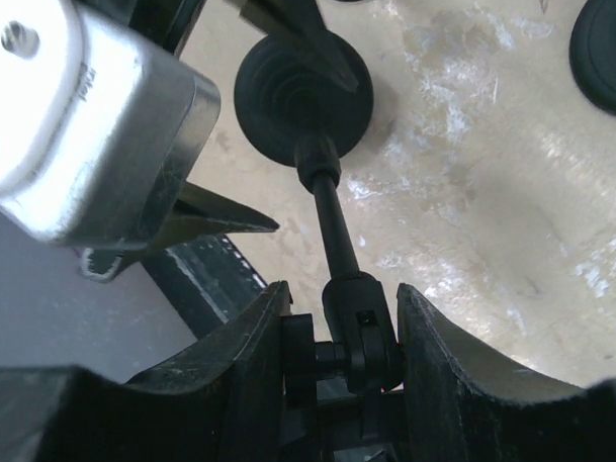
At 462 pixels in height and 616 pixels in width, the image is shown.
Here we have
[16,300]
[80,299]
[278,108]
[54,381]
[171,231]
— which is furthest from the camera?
[16,300]

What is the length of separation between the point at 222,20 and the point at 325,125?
246mm

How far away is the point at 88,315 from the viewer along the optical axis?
0.588 meters

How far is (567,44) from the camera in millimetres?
309

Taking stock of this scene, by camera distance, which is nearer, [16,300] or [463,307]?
[463,307]

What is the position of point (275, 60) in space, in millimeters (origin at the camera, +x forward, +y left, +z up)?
(262, 18, 100)

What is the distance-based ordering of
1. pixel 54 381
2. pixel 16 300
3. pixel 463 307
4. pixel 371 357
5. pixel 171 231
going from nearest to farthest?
pixel 54 381 < pixel 371 357 < pixel 171 231 < pixel 463 307 < pixel 16 300

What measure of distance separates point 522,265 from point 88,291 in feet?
1.692

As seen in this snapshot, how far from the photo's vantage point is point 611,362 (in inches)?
12.29

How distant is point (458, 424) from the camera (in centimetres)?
6.4

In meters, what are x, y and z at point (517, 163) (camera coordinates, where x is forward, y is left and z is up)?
(0.333, -0.165, 0.054)

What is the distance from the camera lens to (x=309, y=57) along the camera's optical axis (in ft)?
0.684

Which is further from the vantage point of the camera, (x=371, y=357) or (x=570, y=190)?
(x=570, y=190)

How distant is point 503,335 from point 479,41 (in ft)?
0.783

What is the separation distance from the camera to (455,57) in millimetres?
349

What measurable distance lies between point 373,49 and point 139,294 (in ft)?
1.255

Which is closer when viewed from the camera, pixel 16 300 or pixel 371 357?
pixel 371 357

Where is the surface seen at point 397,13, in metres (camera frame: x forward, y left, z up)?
(0.369, -0.076, 0.184)

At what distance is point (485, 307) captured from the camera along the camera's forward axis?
35.5cm

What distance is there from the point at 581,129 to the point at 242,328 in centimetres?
31.7

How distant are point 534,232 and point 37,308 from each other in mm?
640

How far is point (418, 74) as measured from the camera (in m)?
0.365

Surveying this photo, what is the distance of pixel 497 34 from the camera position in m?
0.332
